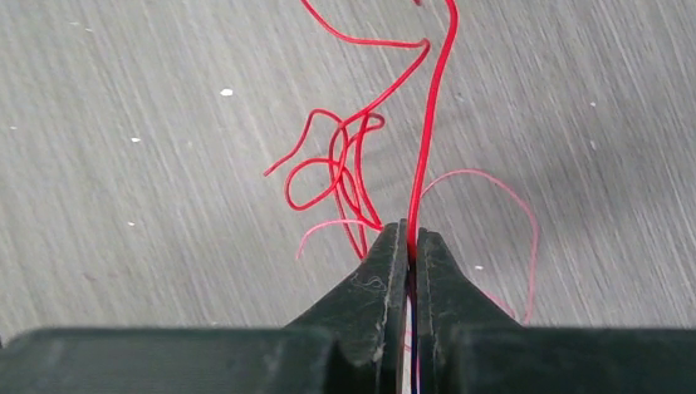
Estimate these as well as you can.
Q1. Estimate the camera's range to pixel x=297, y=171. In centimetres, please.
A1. 31.5

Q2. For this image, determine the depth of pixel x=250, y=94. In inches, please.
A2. 12.5

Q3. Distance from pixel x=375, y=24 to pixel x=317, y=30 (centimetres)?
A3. 3.3

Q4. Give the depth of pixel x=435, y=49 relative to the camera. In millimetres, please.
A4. 292

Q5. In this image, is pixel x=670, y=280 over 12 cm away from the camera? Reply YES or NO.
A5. YES

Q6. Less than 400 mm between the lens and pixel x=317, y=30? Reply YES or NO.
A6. YES

